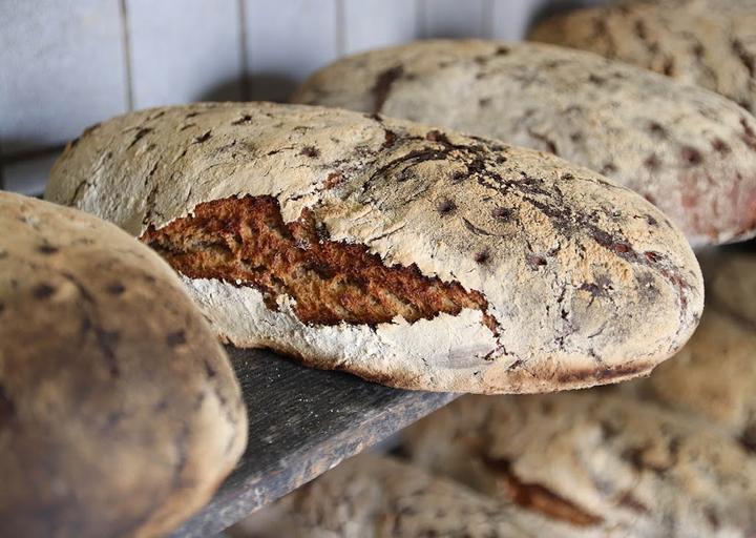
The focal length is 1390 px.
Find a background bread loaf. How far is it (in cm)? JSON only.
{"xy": [393, 245], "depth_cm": 64.2}
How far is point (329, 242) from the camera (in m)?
0.65
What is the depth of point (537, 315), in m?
0.63
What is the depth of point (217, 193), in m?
0.68
